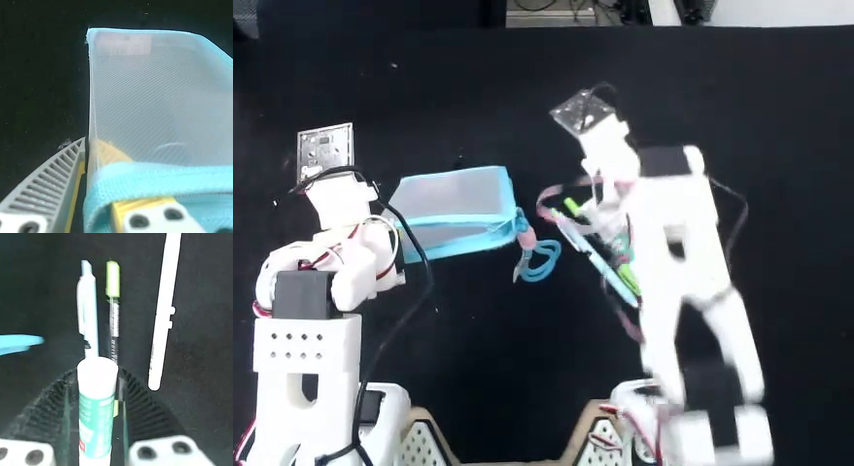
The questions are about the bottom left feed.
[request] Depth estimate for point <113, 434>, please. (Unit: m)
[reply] Maybe 0.233m.
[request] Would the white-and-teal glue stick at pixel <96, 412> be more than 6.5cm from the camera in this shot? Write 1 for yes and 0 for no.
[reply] 1
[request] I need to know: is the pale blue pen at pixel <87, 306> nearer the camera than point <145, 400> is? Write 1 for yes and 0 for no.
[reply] 0
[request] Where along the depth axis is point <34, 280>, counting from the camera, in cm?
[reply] Looks like 18.9cm.
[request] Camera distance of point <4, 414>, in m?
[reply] 0.216m, roughly.
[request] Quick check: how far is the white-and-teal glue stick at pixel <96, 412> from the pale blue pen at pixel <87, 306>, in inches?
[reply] Just about 3.8in.
